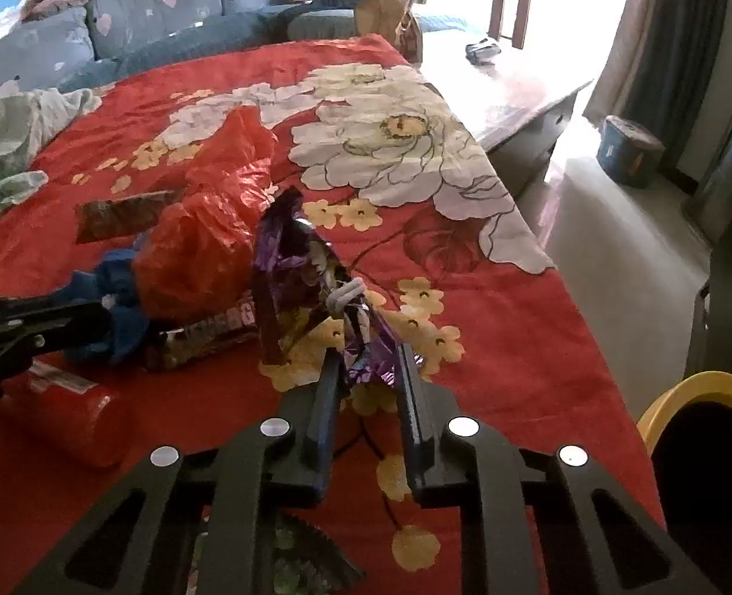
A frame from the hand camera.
distance camera to pixel (529,19) (inches) ... 66
farther from viewpoint the purple wrapper at (300,265) vs pixel (620,109) ... pixel (620,109)
proximity winner pixel (396,54) vs pixel (544,441) ... pixel (544,441)
sensor-to-pixel (405,282) distance (inches) ... 7
pixel (549,251) z-depth (inches) ... 40
line length the purple wrapper at (300,265) to pixel (396,54) (inches) ... 18
estimated depth of pixel (467,464) (inches) ... 3
Euclidean pixel (405,282)–pixel (467,464) (inches) ... 4
